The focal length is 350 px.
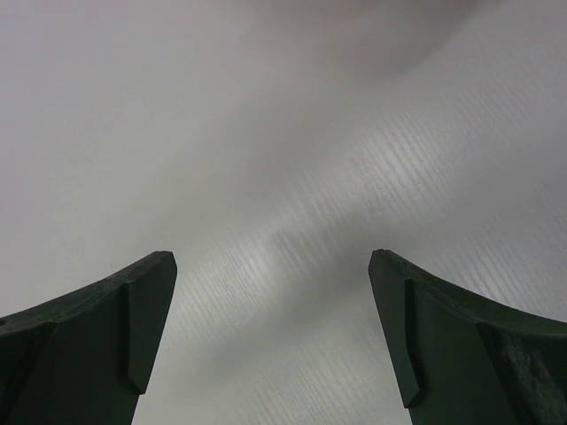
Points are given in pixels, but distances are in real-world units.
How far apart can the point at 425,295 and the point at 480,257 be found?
123mm

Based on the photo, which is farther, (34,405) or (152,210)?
(152,210)

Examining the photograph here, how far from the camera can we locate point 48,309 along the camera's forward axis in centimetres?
8.5

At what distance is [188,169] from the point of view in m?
0.24

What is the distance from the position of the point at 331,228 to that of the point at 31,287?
242 mm

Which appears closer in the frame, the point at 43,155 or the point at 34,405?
the point at 34,405

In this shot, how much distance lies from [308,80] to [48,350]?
0.660 ft

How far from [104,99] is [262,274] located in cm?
18.1

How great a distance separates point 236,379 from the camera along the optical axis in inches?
8.93

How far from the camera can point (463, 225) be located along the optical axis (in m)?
0.20

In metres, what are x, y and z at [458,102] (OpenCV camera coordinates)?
(0.100, -0.065, 0.200)

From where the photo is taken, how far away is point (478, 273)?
19.4 centimetres

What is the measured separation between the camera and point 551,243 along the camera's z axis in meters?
0.19

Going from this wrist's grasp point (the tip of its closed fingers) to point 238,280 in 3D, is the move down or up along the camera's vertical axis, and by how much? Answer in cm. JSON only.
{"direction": "down", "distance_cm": 2.4}

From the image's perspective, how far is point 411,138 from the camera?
0.676 feet

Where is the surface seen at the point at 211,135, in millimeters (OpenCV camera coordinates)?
(-51, -54, 239)

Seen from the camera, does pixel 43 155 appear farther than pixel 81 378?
Yes

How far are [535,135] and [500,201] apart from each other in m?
0.04

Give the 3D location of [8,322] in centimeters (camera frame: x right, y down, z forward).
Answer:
(-6.2, 2.4, 7.6)

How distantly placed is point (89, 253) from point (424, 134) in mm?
249

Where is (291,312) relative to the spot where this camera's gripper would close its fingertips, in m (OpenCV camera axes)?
(0.010, 0.042, 0.071)

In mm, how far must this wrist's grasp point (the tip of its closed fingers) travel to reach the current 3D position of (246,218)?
85

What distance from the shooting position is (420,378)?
98 mm

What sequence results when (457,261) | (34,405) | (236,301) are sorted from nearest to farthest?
(34,405)
(457,261)
(236,301)

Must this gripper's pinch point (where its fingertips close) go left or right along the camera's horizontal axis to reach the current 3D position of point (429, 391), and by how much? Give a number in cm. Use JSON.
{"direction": "right", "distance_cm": 4.4}

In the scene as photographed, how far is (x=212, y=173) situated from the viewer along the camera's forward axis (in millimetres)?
238

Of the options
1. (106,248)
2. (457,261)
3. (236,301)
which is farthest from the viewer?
(106,248)
